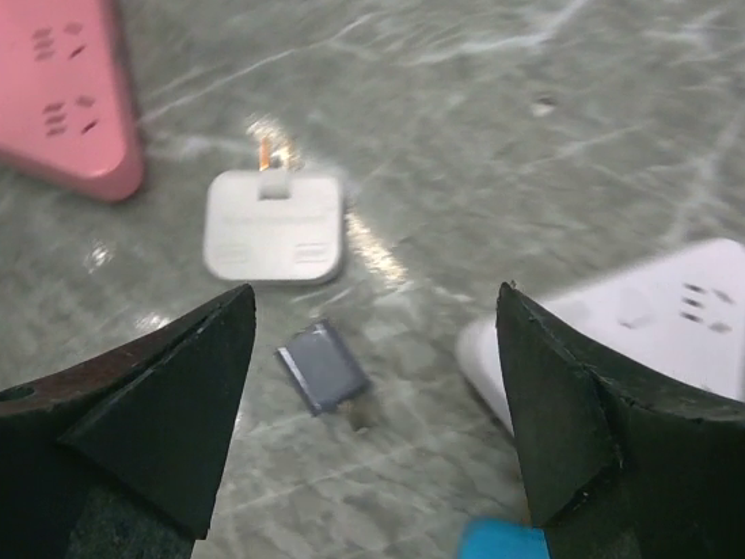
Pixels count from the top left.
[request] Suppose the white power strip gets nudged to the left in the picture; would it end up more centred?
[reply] yes
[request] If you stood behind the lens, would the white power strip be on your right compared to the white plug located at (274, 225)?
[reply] yes
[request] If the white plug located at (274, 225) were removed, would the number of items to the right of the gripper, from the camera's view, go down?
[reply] no
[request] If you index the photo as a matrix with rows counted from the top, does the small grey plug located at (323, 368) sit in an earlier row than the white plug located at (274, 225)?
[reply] no
